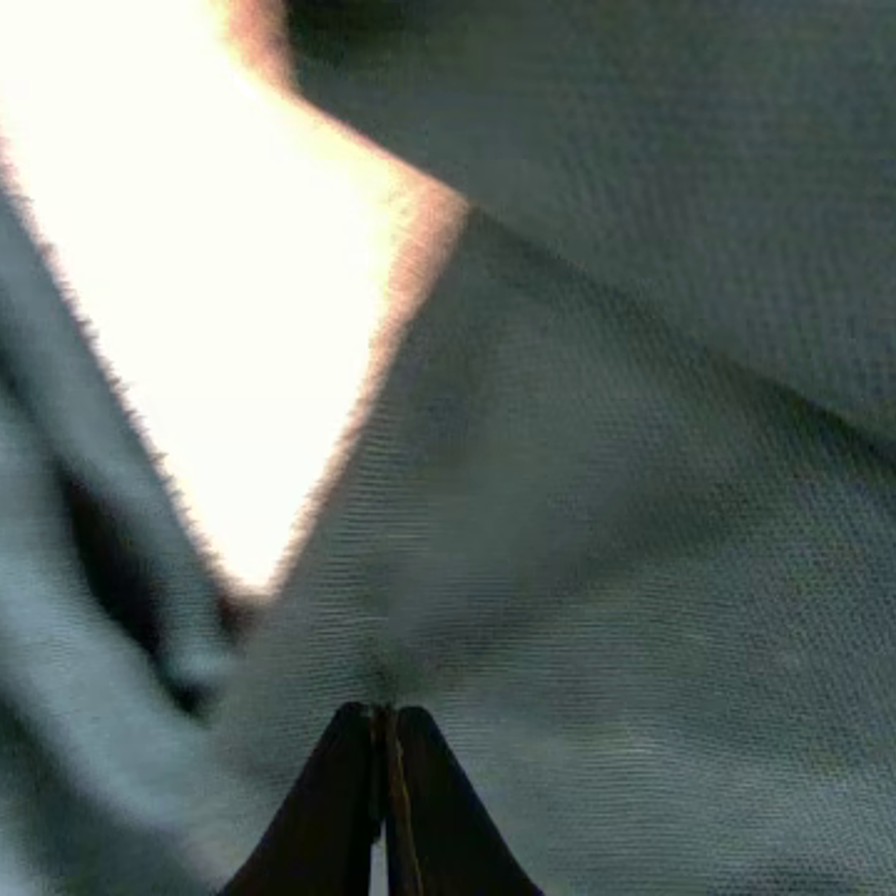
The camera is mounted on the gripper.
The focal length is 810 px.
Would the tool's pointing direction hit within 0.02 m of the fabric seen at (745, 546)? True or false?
False.
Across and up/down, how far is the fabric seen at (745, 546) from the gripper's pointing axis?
0.041 m to the right / 0.023 m up.
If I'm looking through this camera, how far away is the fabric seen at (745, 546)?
Roughly 0.091 m.
